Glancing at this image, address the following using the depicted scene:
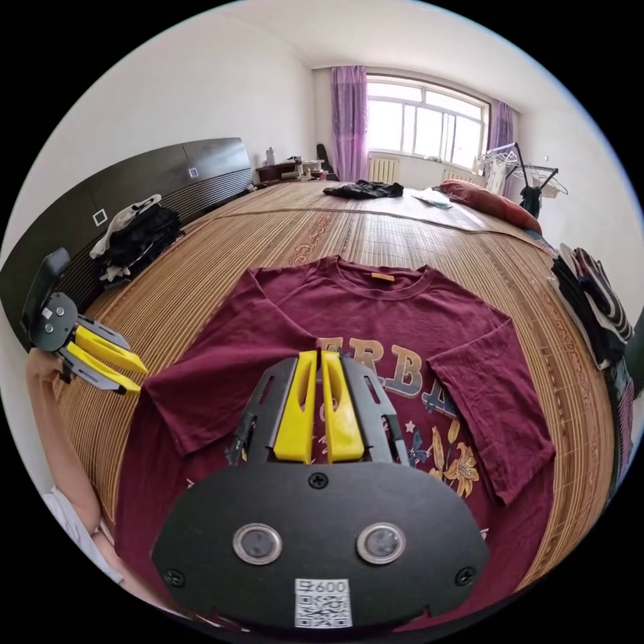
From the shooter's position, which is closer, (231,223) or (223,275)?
(223,275)

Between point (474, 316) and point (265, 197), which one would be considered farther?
point (265, 197)

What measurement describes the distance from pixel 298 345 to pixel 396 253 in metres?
0.39

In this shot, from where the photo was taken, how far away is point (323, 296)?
0.37 meters

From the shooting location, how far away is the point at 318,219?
2.227ft

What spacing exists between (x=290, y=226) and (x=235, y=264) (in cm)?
28.7

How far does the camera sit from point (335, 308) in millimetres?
349

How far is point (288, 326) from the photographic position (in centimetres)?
32.6

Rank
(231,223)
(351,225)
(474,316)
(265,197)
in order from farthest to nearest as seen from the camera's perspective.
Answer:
(265,197)
(231,223)
(351,225)
(474,316)

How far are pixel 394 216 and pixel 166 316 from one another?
900mm

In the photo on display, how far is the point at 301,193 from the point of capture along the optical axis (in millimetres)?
1125

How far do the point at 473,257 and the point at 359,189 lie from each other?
0.83 metres

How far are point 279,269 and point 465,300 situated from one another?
44.6 cm

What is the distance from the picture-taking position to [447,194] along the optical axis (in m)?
1.04

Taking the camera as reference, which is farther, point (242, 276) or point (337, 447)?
point (242, 276)

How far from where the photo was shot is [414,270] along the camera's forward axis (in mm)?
427

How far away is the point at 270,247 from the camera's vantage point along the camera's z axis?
1.808 ft

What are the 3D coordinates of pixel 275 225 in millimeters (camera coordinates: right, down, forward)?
(-180, -421, 668)

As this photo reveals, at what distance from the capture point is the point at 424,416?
218mm

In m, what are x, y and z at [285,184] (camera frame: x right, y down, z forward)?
(-0.373, -1.552, 1.618)

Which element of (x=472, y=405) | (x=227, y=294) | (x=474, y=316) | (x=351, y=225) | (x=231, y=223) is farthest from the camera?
(x=231, y=223)

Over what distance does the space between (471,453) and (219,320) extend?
18.88 inches

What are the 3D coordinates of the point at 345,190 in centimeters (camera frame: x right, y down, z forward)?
(15.2, -85.1, 94.2)
